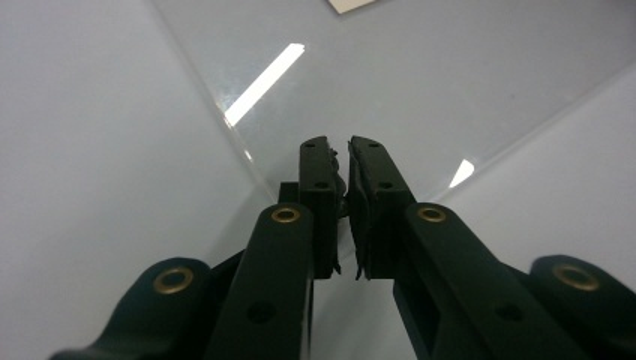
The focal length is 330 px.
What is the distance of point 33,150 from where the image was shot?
108 mm

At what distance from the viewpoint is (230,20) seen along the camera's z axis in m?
0.139

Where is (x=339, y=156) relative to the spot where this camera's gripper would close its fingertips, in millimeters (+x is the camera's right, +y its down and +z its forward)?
(3, -3, 5)

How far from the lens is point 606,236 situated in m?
0.127

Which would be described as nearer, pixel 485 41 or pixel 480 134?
pixel 480 134

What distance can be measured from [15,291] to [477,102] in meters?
0.178

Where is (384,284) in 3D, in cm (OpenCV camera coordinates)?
(2.2, 3.5, 10.8)

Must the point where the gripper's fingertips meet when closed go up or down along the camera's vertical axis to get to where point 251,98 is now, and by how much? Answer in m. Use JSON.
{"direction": "up", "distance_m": 0.027}

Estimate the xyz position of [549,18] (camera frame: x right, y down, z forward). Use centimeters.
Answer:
(12.2, -8.5, 17.0)

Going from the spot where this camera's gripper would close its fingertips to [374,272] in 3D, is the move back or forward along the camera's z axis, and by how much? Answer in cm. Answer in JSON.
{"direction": "back", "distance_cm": 2.3}

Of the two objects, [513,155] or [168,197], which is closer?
[168,197]

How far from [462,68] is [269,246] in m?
0.130

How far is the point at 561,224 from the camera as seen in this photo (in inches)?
4.96

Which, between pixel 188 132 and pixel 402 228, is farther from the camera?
pixel 188 132

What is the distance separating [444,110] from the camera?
5.48 inches

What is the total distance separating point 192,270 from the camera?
0.062 metres

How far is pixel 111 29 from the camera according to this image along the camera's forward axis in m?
0.129

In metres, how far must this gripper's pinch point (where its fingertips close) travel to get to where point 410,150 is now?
0.039

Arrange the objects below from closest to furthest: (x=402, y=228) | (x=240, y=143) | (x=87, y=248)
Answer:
1. (x=402, y=228)
2. (x=87, y=248)
3. (x=240, y=143)

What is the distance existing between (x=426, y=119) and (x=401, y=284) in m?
0.080

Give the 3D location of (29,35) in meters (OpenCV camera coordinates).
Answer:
(-0.109, -0.055, 0.123)

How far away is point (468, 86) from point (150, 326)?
0.149m

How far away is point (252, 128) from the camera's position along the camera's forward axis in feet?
0.403

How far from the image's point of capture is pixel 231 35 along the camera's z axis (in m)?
0.136

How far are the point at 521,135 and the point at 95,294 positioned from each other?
0.552 ft

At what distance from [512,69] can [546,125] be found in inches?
1.22

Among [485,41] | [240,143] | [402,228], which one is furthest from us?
[485,41]
